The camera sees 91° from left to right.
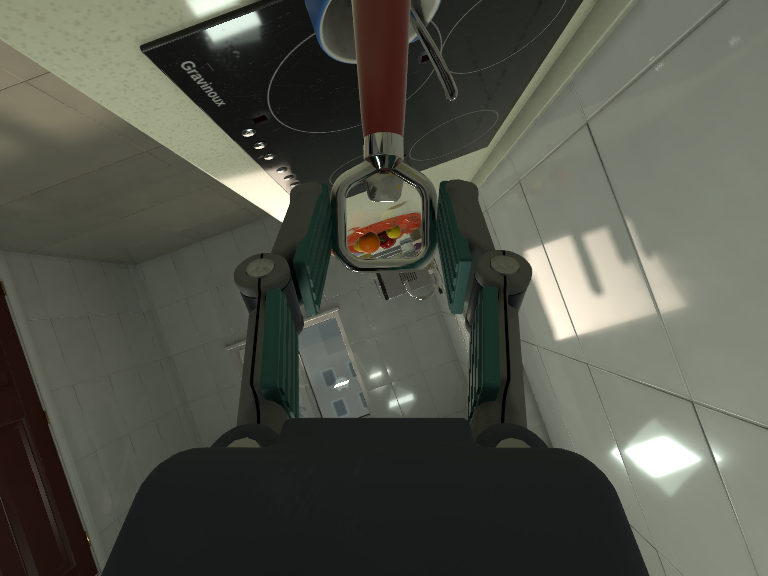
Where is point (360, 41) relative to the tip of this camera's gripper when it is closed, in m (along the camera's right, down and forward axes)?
(-0.009, -0.071, 0.004)

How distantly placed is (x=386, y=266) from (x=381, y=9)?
0.303 ft

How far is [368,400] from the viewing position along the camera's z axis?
11.459 ft

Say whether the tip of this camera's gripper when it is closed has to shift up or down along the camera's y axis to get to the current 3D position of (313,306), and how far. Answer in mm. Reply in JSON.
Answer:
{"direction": "down", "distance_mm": 26}

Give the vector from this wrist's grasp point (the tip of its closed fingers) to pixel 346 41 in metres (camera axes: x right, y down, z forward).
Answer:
(-0.025, -0.145, 0.117)

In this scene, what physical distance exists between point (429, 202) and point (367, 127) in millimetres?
37

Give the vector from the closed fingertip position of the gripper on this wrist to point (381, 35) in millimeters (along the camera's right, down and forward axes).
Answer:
(-1, -71, 1)

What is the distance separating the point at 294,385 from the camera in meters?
0.10

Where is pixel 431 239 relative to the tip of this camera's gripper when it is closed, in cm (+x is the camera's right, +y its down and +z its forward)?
(1.9, 0.1, 1.3)

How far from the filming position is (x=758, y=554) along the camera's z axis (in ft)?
1.78

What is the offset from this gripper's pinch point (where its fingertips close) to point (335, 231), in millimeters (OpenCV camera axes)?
(-19, -1, 8)

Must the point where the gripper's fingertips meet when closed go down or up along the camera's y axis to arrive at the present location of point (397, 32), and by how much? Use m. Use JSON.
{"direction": "up", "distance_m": 0.073}

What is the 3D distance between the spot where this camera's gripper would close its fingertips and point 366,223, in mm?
1156

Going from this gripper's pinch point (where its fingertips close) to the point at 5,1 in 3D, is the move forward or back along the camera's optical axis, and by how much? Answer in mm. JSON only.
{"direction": "forward", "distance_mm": 98}

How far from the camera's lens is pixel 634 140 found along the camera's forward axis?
1.629 ft

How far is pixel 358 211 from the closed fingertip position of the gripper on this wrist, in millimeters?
959

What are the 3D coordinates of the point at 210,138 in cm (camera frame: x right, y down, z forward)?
(-21.1, -18.2, 45.6)

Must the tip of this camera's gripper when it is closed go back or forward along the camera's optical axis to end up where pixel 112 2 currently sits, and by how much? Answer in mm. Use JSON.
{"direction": "forward", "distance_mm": 122}

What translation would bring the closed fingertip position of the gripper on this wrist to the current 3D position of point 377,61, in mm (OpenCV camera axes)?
(-2, -62, 2)
